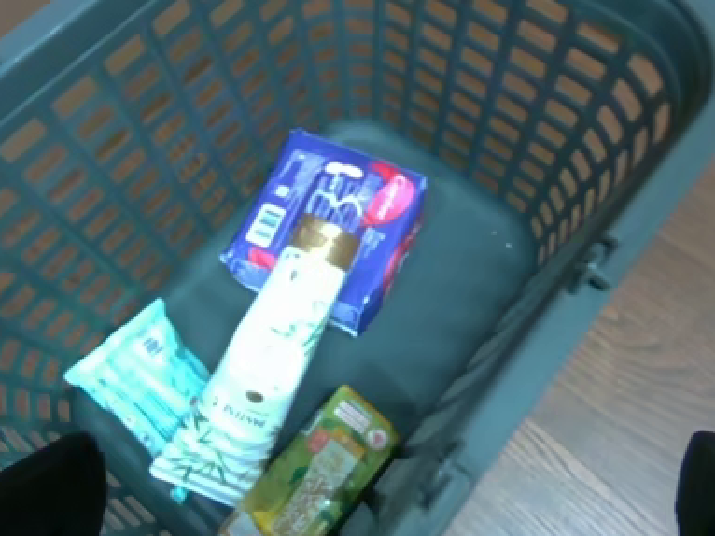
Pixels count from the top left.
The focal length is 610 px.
How far from the tips of my gripper is the barcode?
1: 0.740m
2: 2.900m
3: 0.374m
4: 1.465m
=> 3
how far sideways is the teal packet at 140,374 from the tool tip
1: 0.176m right
2: 0.176m left
=> 2
Along the gripper frame's vertical axis, how far is the yellow-green packet at 307,492 from where the gripper points?
1: 0.242m up
2: 0.242m down
=> 2
How far should I advance the hand so its fingertips are level with the yellow-green packet at 307,492?
1: 0.214m
2: 0.107m
=> 1
Is the yellow-green packet at 307,492 to the gripper's left or to its right?
1: right
2: left
=> 2
